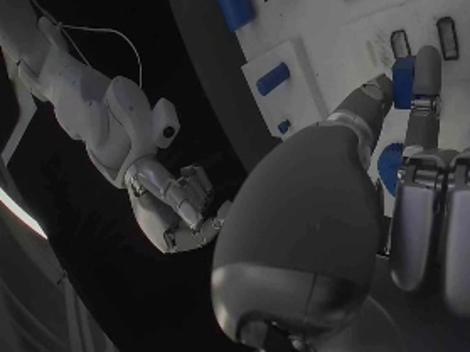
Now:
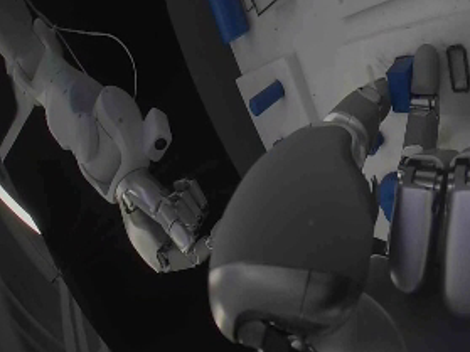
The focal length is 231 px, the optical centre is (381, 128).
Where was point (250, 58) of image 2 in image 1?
[255, 44]
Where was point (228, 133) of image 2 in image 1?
[232, 123]
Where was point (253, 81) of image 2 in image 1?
[259, 66]
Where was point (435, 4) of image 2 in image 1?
out of view
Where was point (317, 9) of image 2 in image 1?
out of view
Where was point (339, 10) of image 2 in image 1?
out of view
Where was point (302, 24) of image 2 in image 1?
[306, 8]
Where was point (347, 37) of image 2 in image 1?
[348, 18]
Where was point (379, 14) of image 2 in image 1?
out of view
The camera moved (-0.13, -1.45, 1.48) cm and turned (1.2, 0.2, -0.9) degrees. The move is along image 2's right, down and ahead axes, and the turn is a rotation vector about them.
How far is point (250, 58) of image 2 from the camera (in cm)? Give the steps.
In image 1: (255, 44)
Lens distortion: too large to triangulate
Depth by eye ≈ 24.5 cm
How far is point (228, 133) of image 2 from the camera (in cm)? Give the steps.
In image 1: (232, 123)
Lens distortion: too large to triangulate
Depth by eye ≈ 43.7 cm
